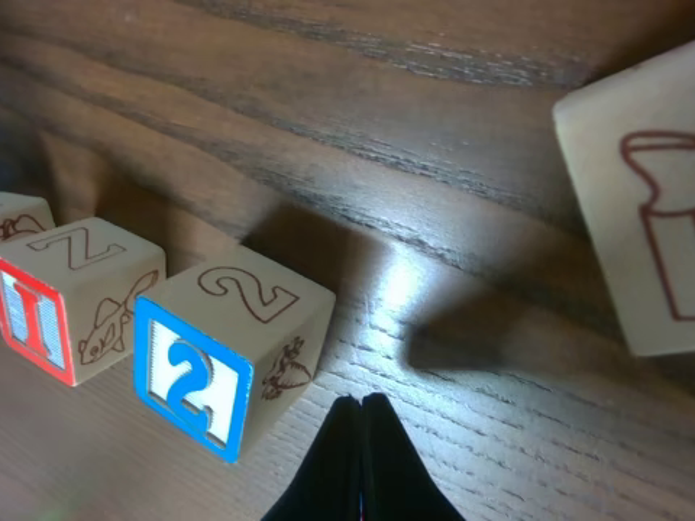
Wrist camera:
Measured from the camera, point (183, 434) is 160 mm away.
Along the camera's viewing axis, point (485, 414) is 99 mm out.
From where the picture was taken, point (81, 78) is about 122 mm away.
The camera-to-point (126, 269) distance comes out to 119 mm.
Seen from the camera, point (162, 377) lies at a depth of 96 mm.
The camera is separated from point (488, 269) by 88 mm.
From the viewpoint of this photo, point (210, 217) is 117 mm away.
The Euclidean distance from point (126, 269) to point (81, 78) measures 51 mm.
